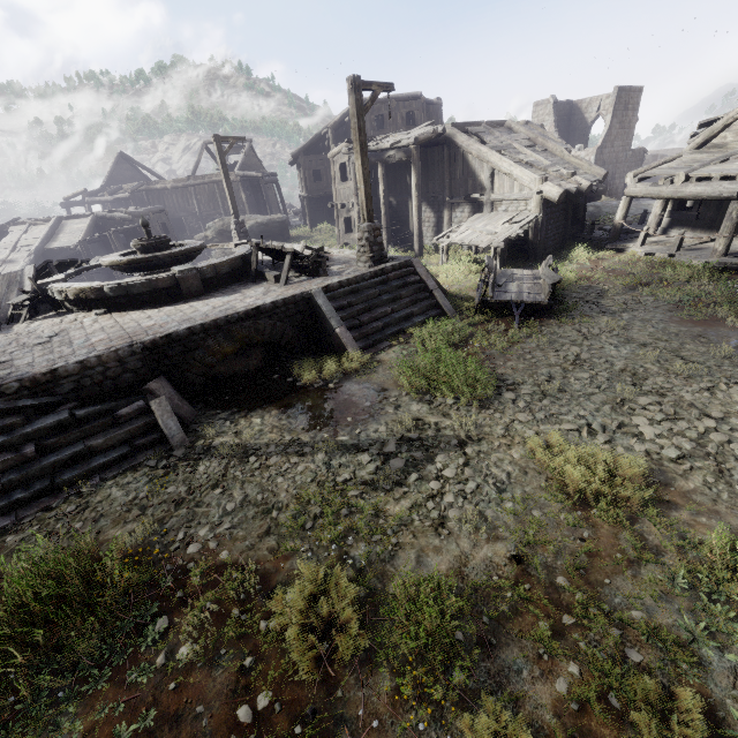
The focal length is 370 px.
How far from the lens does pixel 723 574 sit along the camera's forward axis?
371cm

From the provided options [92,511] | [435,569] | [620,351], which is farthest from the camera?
[620,351]

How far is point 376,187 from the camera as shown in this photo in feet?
70.9

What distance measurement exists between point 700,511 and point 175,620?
6183 millimetres

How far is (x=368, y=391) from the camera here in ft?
25.8

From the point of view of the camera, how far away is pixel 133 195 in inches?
1324

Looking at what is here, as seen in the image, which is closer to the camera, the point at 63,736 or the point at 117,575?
the point at 63,736

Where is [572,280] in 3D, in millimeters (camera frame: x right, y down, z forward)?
(6981, -3026, 12656)

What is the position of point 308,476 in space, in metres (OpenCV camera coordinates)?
(-0.95, 1.69, 5.78)

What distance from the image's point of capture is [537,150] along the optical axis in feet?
60.4

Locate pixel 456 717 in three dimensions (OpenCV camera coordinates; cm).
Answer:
(75, 300, 317)

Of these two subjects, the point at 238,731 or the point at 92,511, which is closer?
the point at 238,731

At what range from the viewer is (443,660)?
342cm

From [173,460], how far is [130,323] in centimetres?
421

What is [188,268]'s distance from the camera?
1000cm

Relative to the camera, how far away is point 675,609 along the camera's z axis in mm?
3639

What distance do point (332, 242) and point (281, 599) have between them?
2387cm

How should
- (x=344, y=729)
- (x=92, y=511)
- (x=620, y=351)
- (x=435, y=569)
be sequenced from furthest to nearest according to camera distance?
(x=620, y=351)
(x=92, y=511)
(x=435, y=569)
(x=344, y=729)

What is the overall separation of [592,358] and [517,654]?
6530mm

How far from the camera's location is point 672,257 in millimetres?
13531

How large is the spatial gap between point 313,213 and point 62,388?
3234 centimetres

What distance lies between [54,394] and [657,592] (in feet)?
30.2

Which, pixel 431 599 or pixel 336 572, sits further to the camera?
pixel 336 572
